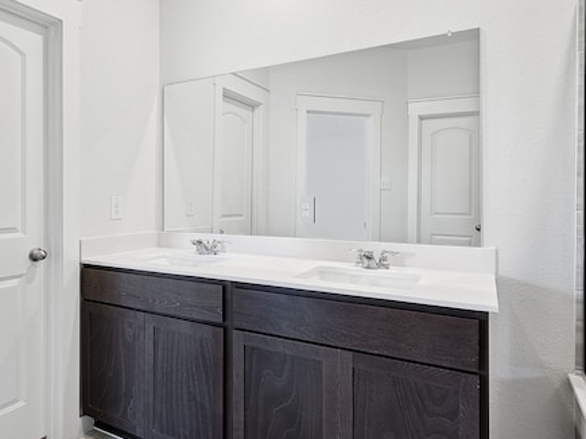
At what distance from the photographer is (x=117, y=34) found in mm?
2247

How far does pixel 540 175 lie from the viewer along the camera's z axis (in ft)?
5.65

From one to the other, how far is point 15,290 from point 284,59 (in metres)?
1.70

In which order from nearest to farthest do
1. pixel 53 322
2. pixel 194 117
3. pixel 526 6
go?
1. pixel 526 6
2. pixel 53 322
3. pixel 194 117

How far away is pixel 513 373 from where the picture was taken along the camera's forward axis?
1781mm

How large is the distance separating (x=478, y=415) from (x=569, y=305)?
68 centimetres

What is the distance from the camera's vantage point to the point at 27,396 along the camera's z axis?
196 centimetres

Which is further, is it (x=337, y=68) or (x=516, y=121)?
(x=337, y=68)

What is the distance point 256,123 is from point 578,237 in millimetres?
1503

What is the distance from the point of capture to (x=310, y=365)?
5.04 ft

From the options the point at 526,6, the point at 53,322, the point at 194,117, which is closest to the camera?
the point at 526,6

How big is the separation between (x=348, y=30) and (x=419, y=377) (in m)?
1.54

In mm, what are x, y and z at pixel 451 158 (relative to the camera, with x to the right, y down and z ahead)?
(673, -264, 1861)

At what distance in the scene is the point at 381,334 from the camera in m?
1.42

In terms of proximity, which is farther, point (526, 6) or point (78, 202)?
point (78, 202)

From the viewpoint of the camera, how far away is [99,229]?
7.20ft

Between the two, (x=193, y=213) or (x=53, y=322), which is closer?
(x=53, y=322)

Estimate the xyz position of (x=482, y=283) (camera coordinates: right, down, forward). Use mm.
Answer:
(683, 228, 1608)

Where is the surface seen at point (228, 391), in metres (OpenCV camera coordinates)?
(-0.26, 0.67, 1.70)

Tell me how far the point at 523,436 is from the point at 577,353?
0.39 metres

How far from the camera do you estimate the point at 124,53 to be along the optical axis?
2.30m

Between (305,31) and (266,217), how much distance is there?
3.17ft

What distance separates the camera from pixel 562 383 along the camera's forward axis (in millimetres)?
1707
